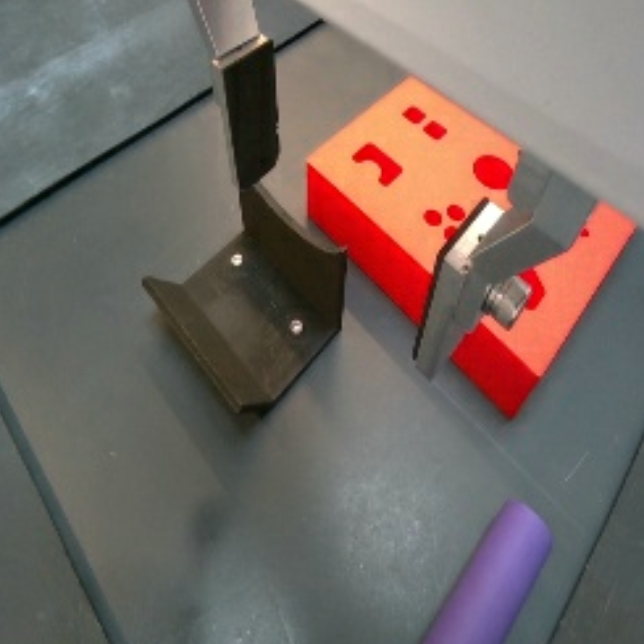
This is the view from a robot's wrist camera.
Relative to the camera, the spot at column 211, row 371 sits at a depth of 28.3 cm.
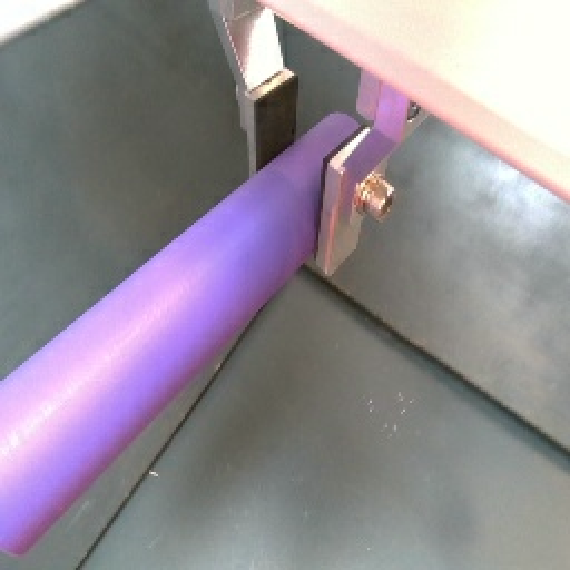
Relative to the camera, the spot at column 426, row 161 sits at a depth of 27.6 cm.
